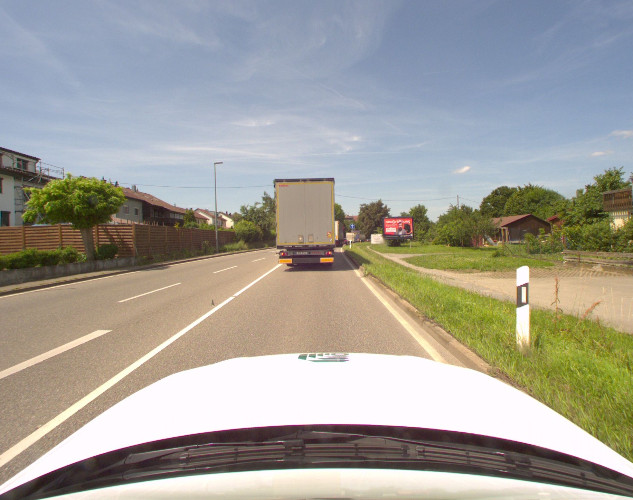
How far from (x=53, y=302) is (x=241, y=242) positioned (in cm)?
2660

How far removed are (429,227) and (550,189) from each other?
2312 cm

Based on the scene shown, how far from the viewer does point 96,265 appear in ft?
46.3

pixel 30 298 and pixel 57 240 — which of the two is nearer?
pixel 30 298

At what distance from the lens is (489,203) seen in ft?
244

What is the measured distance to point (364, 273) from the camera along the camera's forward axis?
38.2 feet

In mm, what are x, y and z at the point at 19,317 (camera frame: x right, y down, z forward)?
(-5834, 1304, 6250)

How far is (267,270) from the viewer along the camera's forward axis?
14.6m

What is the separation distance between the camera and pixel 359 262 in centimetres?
1506

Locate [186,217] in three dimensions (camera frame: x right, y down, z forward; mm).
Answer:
(-29358, -7338, 70484)

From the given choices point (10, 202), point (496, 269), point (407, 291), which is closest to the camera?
point (407, 291)

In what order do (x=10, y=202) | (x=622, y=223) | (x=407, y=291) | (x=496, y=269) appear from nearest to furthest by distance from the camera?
(x=407, y=291)
(x=496, y=269)
(x=622, y=223)
(x=10, y=202)

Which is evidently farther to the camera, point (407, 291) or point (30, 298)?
point (30, 298)

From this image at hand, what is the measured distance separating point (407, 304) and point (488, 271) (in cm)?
1167

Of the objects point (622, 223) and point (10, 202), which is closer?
point (622, 223)

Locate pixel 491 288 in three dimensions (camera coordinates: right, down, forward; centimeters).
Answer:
(625, 133, 1118)

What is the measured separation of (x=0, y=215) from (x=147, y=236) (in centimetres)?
1217

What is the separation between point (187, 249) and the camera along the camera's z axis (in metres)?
22.8

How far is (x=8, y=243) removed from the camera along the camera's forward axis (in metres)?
16.5

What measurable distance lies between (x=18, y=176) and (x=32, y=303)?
24.1m

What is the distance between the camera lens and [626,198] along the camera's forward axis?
20.4m

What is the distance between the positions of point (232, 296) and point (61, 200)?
10531 millimetres

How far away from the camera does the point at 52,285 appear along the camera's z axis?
10.3 metres
